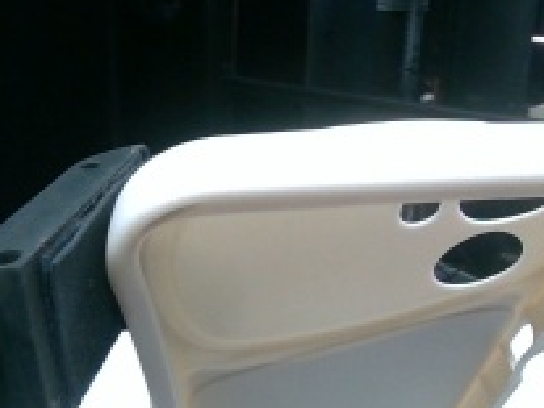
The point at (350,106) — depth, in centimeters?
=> 140.1 centimeters or so.
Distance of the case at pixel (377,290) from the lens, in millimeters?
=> About 91 millimeters.
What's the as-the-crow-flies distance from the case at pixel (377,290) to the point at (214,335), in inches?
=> ~1.0 inches
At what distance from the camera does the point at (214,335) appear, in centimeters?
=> That's 9.3 centimeters.
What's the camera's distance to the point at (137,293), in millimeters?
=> 81 millimeters, roughly.
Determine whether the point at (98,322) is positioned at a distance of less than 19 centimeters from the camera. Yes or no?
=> Yes.
